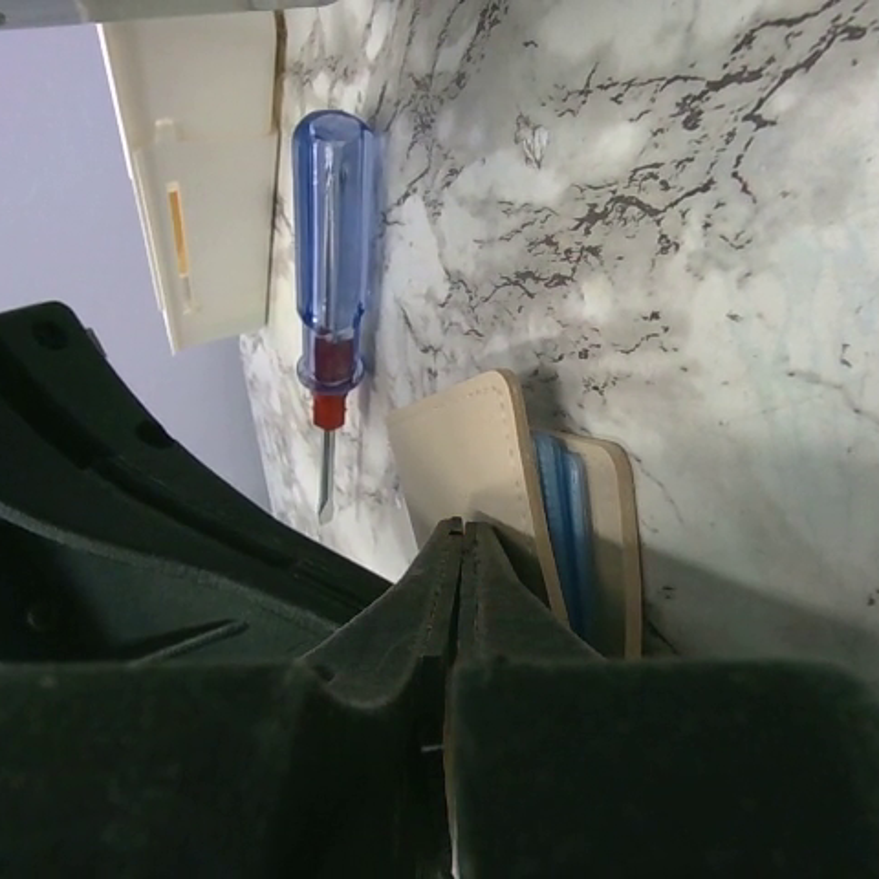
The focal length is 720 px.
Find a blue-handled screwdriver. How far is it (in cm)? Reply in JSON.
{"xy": [332, 238], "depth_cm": 21.1}
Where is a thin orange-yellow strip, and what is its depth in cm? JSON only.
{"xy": [178, 229], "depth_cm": 34.8}
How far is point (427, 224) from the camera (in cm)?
17.9
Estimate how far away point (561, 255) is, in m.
0.126
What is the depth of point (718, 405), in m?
0.097
